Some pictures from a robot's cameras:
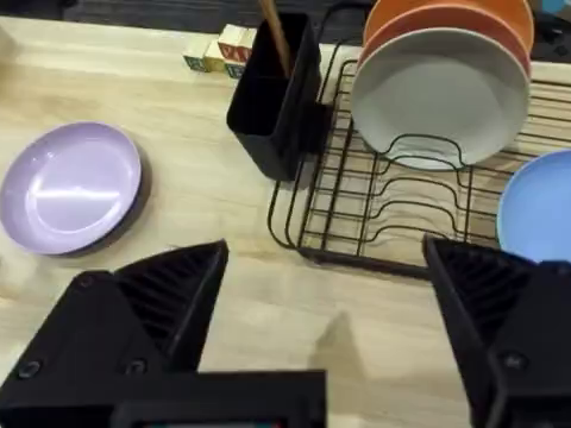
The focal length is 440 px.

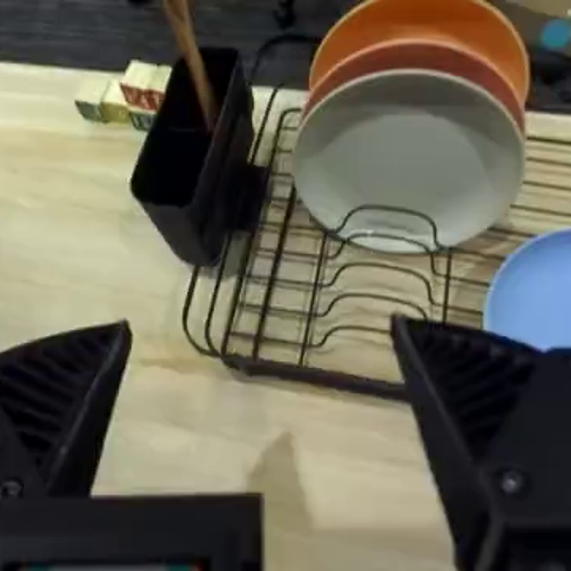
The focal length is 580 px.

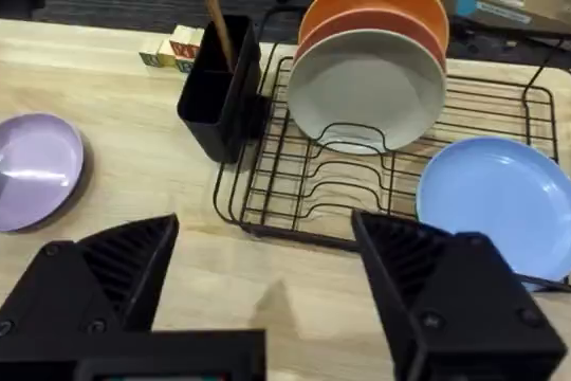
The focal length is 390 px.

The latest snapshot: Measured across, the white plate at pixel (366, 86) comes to 17.2 cm.
